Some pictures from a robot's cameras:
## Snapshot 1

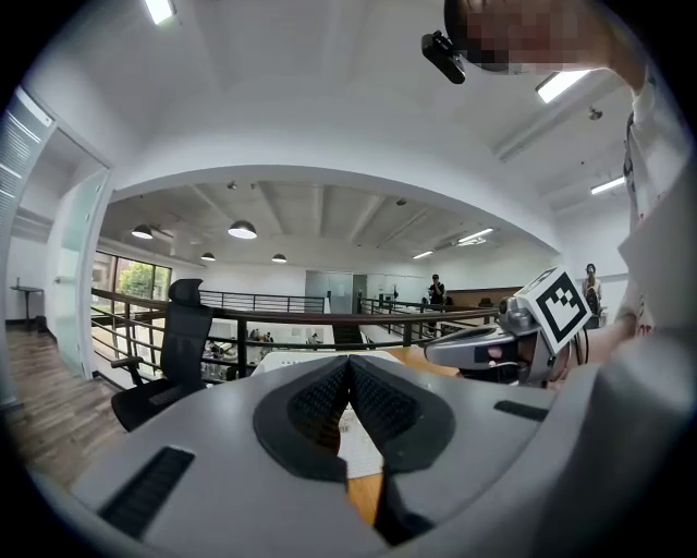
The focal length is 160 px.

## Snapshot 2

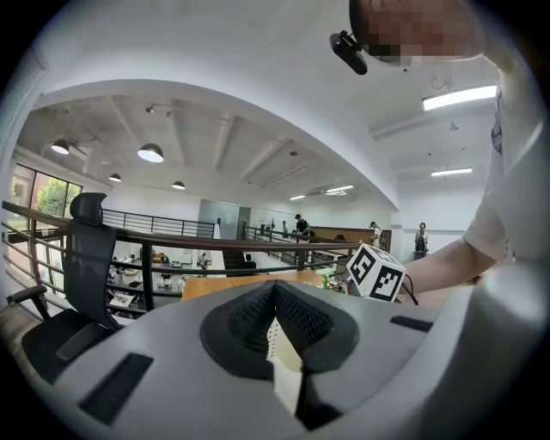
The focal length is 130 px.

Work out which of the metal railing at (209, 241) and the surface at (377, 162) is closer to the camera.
The metal railing at (209, 241)

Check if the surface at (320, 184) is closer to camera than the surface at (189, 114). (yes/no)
No

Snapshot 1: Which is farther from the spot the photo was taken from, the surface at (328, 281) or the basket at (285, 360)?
The surface at (328, 281)

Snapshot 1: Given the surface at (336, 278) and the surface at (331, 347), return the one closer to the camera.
The surface at (331, 347)

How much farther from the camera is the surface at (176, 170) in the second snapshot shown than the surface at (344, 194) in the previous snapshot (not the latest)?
0.93 m

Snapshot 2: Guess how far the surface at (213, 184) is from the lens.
5.80 m

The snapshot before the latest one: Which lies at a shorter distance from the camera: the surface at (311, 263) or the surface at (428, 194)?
The surface at (428, 194)

